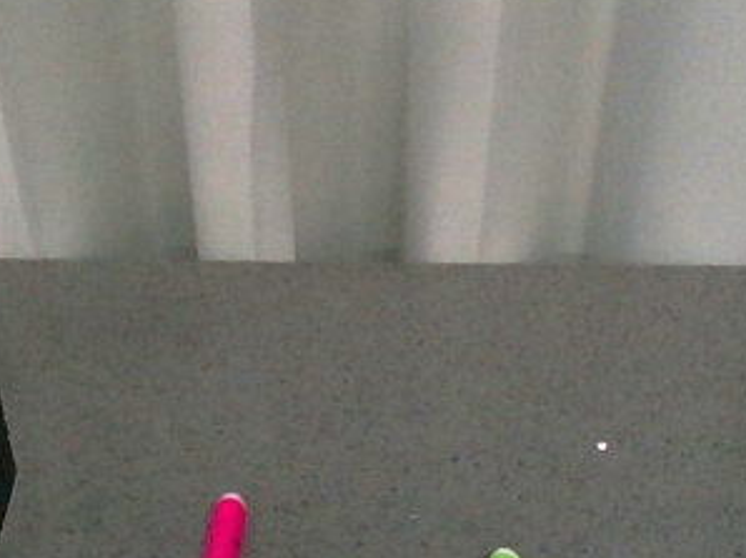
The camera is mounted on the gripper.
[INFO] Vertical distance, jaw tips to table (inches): 11
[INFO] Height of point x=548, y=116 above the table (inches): 3
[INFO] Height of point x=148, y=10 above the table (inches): 6
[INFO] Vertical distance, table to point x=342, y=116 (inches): 3
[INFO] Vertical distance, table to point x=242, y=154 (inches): 3
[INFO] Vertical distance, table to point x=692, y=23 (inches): 6
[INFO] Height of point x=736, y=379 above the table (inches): 0
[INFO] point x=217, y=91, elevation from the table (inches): 5
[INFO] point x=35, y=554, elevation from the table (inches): 0
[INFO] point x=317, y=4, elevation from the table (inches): 6
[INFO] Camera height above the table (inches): 14
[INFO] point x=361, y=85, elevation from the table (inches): 4
